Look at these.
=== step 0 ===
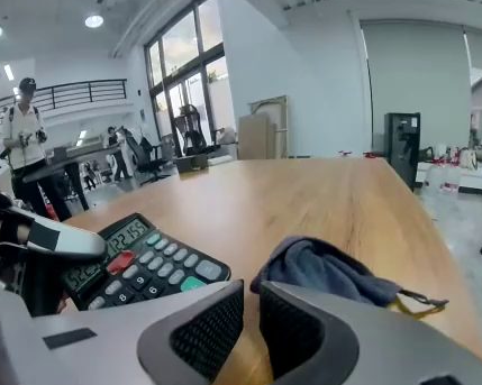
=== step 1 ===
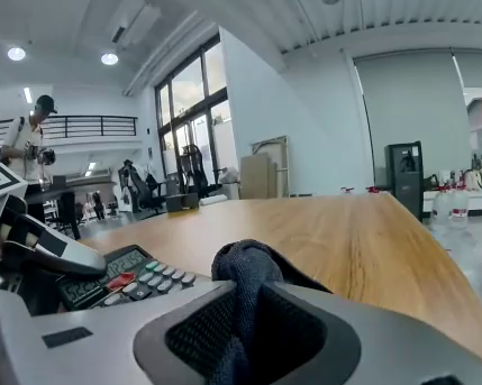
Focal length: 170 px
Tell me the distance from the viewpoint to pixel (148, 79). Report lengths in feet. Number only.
16.2
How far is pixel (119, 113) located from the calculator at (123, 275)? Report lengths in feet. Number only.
24.0
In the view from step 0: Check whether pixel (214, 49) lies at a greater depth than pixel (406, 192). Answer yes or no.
Yes.
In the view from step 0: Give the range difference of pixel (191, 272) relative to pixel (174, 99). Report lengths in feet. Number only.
-13.9
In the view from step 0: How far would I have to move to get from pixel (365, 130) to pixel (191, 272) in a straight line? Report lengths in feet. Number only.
9.3
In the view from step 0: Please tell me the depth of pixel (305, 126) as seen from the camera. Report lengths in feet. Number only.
8.2
